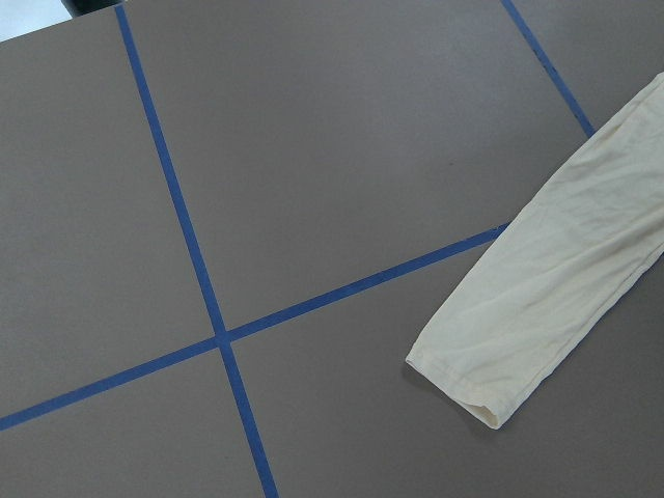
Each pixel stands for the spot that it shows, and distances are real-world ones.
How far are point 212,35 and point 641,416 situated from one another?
54.5 centimetres

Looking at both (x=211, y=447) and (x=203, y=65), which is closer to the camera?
(x=211, y=447)

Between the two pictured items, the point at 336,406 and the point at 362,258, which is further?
the point at 362,258

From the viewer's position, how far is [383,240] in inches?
17.49

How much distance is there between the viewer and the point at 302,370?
409mm

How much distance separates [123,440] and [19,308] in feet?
0.508

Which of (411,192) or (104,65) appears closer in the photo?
(411,192)

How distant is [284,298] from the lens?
42.9 centimetres

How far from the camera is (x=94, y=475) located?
1.267 feet

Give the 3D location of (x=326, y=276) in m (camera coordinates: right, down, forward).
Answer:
(-0.006, 0.022, 0.435)

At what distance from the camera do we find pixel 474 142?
1.555ft

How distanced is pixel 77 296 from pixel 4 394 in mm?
98

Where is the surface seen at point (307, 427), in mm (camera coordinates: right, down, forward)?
(-20, 144, 395)

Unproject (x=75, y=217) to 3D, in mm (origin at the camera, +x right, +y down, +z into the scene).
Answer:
(-243, -33, 456)

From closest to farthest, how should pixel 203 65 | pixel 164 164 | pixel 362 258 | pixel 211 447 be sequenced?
pixel 211 447 → pixel 362 258 → pixel 164 164 → pixel 203 65

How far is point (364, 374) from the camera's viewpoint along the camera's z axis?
40.8 cm

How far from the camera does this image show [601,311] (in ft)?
1.365

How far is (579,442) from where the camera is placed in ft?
1.272

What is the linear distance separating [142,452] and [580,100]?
523mm

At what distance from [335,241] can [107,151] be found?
0.245 metres

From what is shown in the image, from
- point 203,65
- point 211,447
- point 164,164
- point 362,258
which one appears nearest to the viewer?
point 211,447

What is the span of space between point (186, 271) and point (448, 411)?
25.8 centimetres

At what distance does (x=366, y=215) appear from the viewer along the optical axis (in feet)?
1.484
